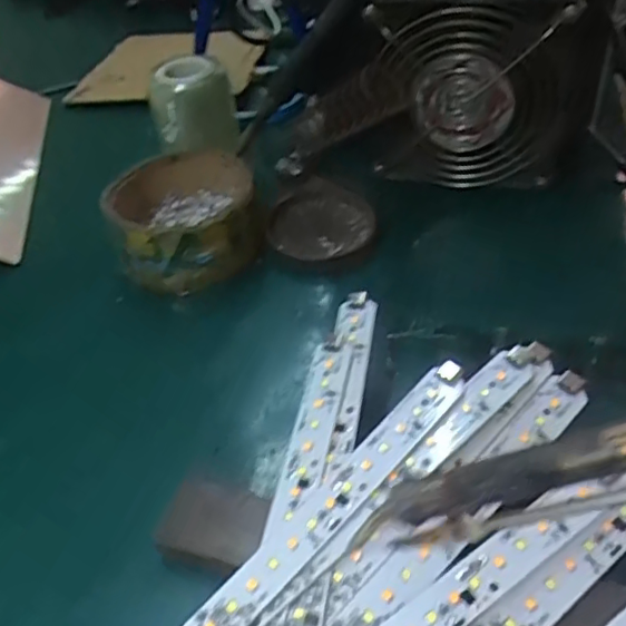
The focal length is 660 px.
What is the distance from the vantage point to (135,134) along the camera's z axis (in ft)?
1.65

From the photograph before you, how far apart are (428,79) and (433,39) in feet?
0.08

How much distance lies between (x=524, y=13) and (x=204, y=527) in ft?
0.93

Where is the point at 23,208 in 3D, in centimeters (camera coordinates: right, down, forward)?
(-19.1, -6.9, 43.6)

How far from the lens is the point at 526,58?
0.33 meters

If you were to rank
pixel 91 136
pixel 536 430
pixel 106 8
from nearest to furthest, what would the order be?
1. pixel 536 430
2. pixel 91 136
3. pixel 106 8

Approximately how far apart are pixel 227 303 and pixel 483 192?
0.17 m

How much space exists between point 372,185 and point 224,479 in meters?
0.23

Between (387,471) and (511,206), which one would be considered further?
(511,206)

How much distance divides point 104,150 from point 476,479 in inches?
16.77

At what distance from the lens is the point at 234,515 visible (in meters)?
0.26

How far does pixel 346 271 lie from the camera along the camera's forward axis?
372mm

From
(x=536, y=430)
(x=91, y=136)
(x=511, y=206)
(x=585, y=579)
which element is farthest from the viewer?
(x=91, y=136)

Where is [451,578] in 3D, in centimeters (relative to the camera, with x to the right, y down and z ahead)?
(4.8, 9.3, 23.0)

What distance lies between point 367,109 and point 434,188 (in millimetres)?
76

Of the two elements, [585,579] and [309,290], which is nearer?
[585,579]

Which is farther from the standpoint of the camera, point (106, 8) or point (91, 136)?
point (106, 8)

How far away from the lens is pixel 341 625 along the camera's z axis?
0.752 ft

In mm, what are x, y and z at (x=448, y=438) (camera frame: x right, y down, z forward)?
(53, 49, 258)

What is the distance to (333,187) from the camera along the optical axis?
16.17 inches

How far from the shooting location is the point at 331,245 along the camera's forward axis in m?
0.38

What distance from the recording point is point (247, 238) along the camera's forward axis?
0.38m

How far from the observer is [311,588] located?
0.23 metres
